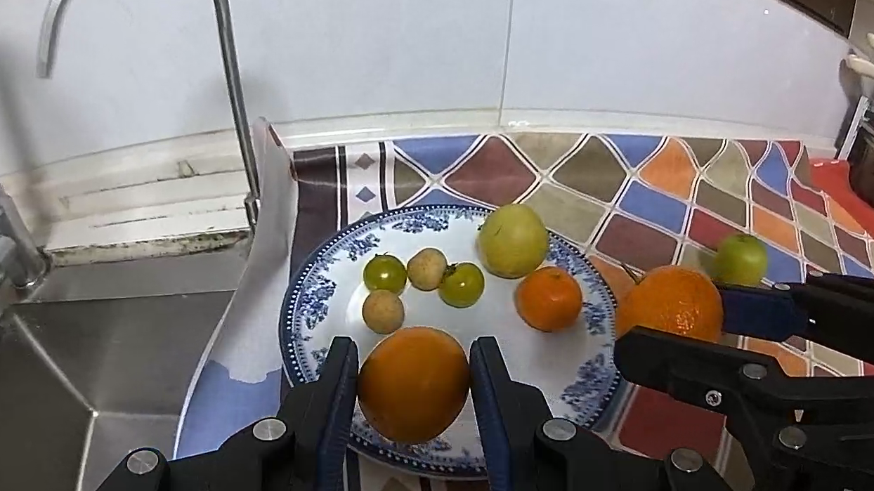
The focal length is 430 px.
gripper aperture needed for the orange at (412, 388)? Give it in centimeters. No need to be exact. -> 3
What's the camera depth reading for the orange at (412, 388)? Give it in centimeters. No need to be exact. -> 11
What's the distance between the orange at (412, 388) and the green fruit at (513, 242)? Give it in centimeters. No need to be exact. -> 19
